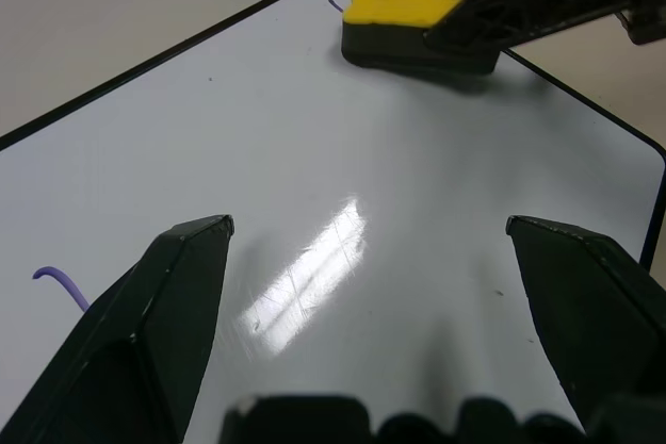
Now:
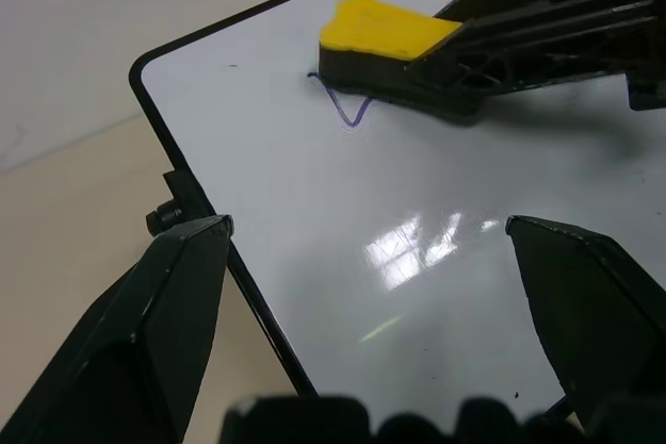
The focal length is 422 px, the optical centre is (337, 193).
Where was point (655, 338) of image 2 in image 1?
on the gripper
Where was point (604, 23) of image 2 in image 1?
moved
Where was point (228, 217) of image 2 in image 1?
on the gripper
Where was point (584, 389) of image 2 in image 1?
on the gripper
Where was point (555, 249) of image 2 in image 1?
on the gripper
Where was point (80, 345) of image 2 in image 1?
on the gripper
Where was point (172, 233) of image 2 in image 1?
on the gripper
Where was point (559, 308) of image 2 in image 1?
on the gripper
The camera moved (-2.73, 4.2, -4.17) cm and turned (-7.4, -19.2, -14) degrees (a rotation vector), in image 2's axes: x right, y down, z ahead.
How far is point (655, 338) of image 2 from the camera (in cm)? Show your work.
Match in image 1: it moves with the camera, so can't triangulate
Depth by eye ≈ 6.0 cm
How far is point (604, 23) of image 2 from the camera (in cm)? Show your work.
Match in image 1: it moved, so can't triangulate
Depth by eye ≈ 11.4 cm
